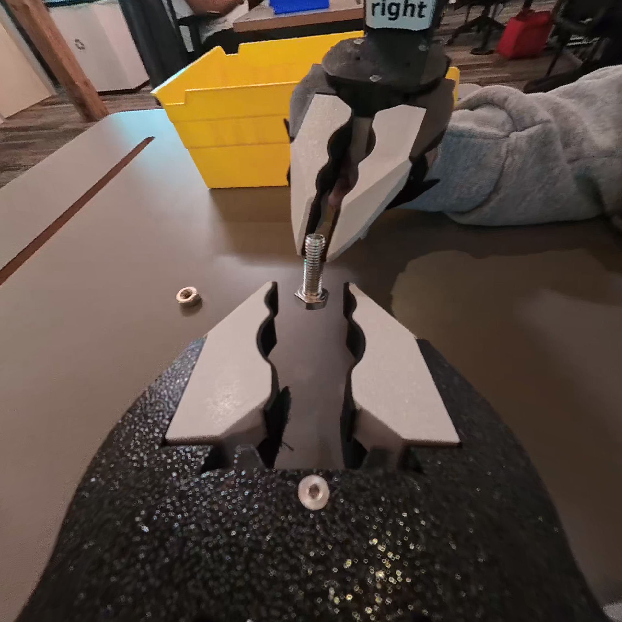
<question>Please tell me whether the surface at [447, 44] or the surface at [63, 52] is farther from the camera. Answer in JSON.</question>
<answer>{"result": "surface at [447, 44]"}</answer>
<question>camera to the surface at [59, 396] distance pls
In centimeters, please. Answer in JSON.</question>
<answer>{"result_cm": 18.1}</answer>
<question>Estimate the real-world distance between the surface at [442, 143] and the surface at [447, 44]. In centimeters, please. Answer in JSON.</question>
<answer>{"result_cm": 461.9}</answer>
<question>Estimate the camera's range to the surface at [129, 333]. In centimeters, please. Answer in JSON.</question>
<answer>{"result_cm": 20.9}</answer>
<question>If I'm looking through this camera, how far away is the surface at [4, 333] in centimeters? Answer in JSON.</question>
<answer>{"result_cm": 22.0}</answer>
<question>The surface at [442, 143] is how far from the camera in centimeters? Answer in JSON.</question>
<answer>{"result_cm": 20.6}</answer>
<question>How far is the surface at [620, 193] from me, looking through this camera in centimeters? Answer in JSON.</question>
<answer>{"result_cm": 21.2}</answer>
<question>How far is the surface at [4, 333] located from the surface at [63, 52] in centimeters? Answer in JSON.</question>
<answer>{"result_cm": 367.0}</answer>
